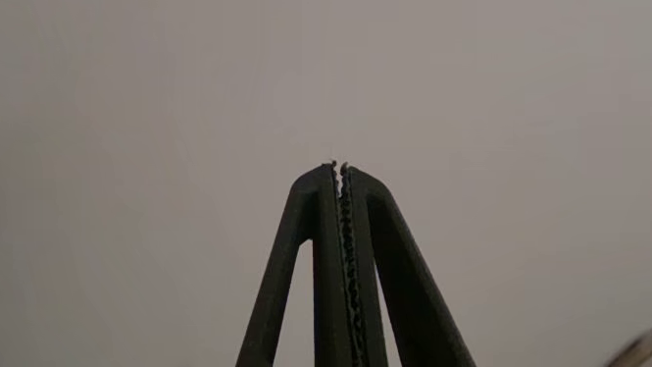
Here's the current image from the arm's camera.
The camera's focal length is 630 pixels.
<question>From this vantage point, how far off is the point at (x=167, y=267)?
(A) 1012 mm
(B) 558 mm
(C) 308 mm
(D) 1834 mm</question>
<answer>B</answer>
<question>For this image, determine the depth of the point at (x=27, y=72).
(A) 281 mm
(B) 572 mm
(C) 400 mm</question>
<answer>C</answer>
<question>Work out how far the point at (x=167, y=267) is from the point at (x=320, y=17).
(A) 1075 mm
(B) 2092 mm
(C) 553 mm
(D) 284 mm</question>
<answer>D</answer>
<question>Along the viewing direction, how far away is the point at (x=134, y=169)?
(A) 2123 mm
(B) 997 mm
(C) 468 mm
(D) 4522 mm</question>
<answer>C</answer>
